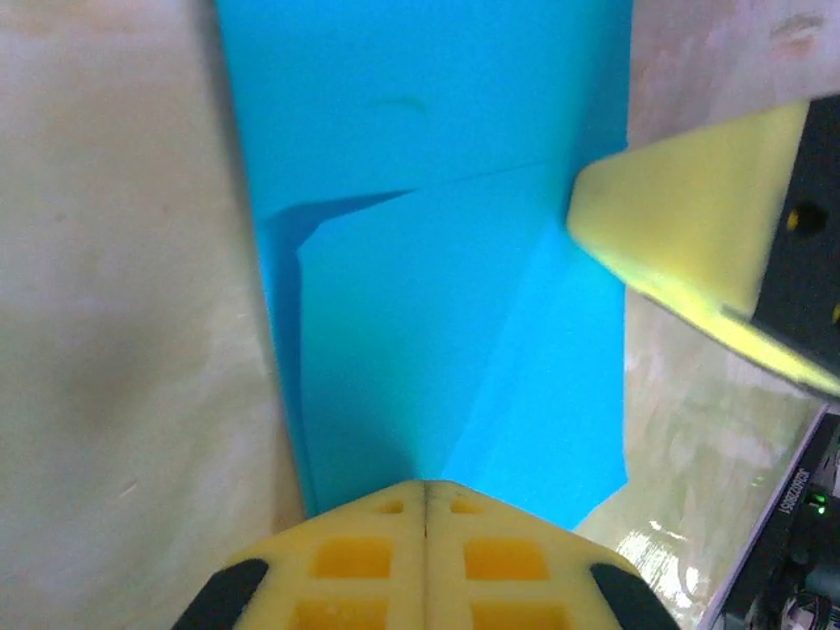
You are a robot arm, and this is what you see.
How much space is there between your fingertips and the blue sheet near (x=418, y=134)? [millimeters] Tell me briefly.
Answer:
About 60 mm from the blue sheet.
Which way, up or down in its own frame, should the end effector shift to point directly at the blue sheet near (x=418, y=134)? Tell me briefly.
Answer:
Move up.
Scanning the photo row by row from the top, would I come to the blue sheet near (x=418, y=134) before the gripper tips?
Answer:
Yes.
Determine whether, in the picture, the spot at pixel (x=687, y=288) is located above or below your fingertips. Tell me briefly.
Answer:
The spot at pixel (x=687, y=288) appears above the fingertips in the picture.
